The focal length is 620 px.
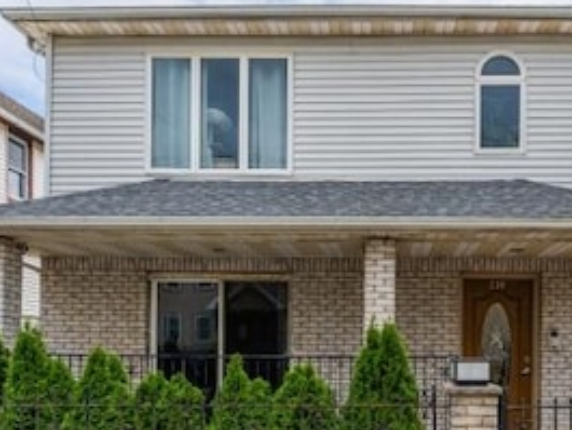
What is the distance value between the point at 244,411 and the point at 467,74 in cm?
580

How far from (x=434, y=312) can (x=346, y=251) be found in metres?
1.43

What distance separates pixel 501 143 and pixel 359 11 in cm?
251

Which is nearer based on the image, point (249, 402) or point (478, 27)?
point (249, 402)

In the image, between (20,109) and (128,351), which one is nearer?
(128,351)

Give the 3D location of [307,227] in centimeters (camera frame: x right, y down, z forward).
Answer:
(25, 15, 640)

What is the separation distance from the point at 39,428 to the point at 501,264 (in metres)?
5.68

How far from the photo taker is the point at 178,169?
8.84 metres

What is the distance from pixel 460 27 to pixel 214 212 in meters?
4.17

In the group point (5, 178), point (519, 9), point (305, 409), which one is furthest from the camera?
point (5, 178)

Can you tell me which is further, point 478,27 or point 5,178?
point 5,178

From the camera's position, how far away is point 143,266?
8.46 metres

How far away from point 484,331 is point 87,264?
5339 mm

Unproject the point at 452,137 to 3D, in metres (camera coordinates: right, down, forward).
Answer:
(2.26, -1.02, 8.36)

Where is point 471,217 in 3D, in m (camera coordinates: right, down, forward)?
(1.90, 0.03, 6.20)

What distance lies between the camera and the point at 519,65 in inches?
328

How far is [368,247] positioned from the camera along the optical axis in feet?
21.5

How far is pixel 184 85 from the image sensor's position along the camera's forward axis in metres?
8.98

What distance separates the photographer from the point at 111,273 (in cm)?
850

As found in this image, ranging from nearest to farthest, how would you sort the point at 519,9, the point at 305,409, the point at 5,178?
the point at 305,409
the point at 519,9
the point at 5,178

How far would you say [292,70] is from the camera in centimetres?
877

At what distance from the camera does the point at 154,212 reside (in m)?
6.90

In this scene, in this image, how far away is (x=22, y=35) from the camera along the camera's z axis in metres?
9.30
